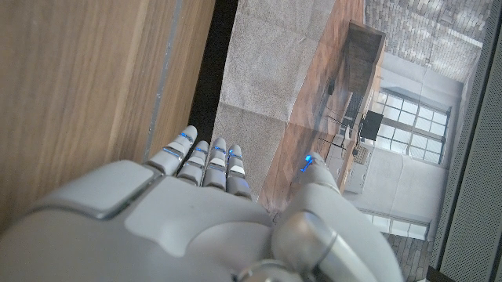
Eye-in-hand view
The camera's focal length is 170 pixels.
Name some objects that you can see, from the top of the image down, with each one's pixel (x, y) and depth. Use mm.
1. wooden desk: [85, 84], 115 mm
2. black monitor: [372, 122], 518 mm

